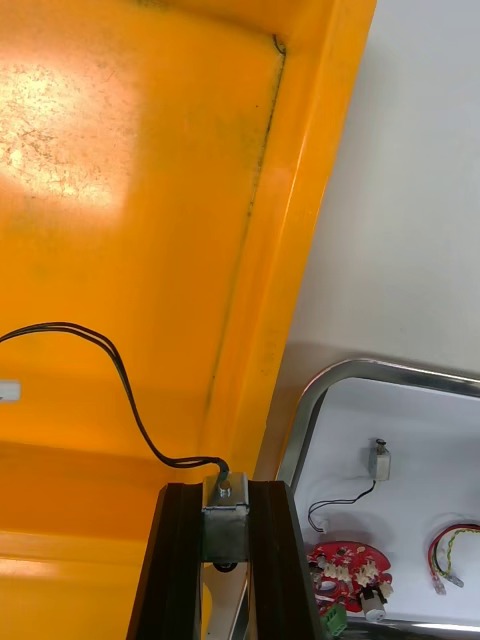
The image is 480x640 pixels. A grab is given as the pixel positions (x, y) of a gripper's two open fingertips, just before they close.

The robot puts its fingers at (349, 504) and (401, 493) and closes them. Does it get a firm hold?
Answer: No

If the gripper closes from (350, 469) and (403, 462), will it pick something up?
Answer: Yes

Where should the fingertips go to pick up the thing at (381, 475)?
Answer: [[355, 458], [399, 455]]

